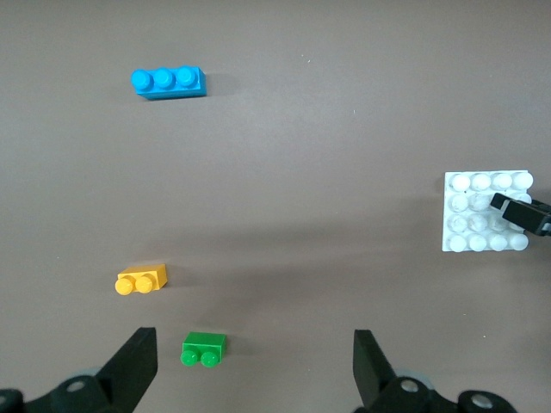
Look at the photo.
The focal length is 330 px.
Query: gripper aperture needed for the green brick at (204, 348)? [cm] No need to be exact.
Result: roughly 7cm
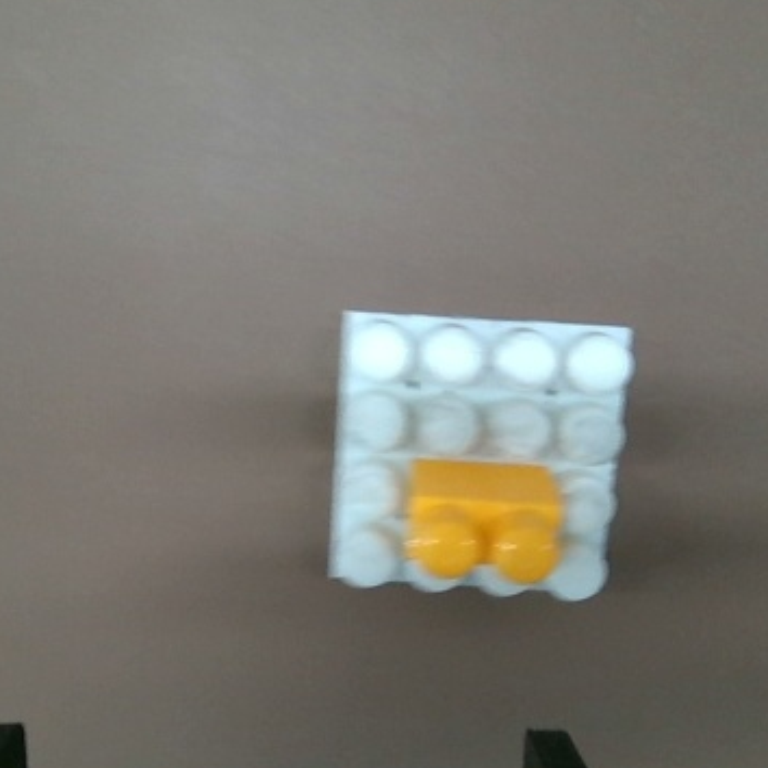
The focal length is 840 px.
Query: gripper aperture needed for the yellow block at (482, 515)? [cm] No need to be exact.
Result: roughly 6cm
